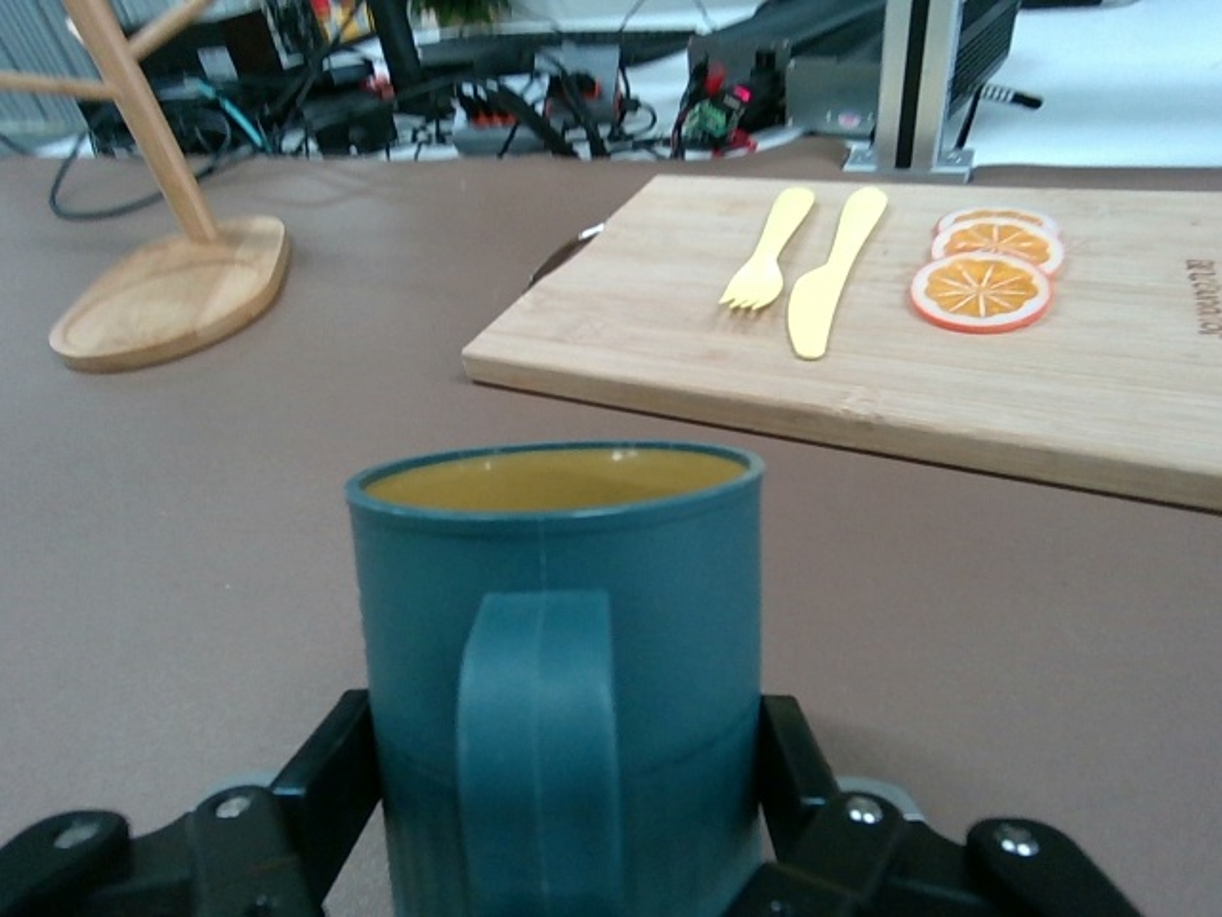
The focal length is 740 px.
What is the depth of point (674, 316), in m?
0.35
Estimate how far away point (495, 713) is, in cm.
9.2
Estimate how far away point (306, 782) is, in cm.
11.8
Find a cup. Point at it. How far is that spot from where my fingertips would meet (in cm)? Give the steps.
Where the fingertips would meet: at (570, 746), depth ≈ 16.4 cm
Cup: at (562, 591), depth ≈ 10.5 cm
Forward = object depth − fingertip depth = 10.5 − 16.4 = -5.9 cm
Right of the fingertips ≈ 0.3 cm
Down from the fingertips ≈ -4.5 cm
Straight-line distance = √(forward² + right² + down²) = √((-5.9)² + 0.3² + (-4.5)²) = 7.4 cm
